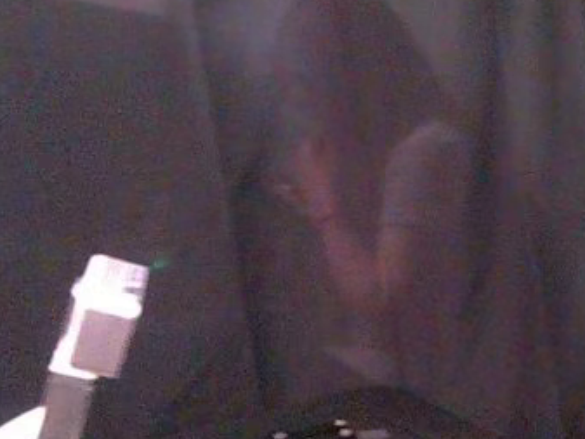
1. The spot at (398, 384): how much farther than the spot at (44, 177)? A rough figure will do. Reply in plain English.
The depth of the spot at (398, 384) exceeds that of the spot at (44, 177) by 125 mm.
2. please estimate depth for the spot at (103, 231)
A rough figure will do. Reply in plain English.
The distance from the camera to the spot at (103, 231) is 775 mm.
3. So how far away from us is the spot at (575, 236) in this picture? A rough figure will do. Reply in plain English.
The distance between the lens and the spot at (575, 236) is 830 mm.
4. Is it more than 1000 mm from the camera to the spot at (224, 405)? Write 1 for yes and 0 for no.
0
